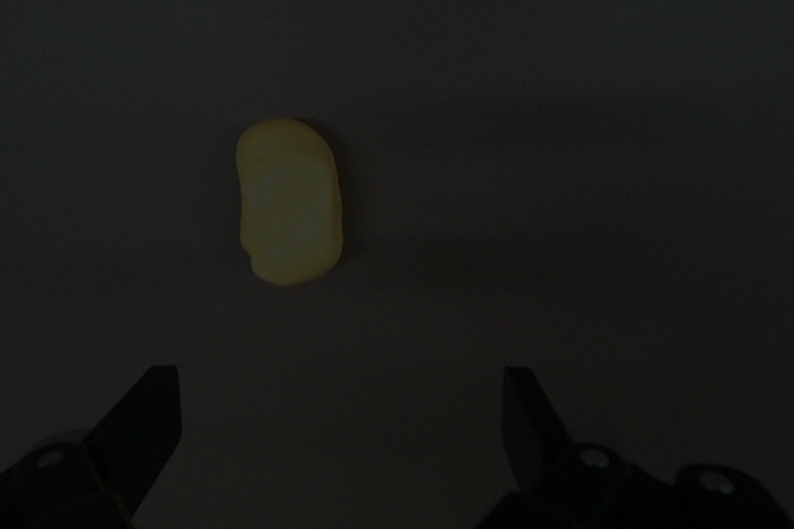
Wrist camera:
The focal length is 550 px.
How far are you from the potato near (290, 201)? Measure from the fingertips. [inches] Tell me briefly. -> Distance from the fingertips to the potato near (290, 201): 4.9in.
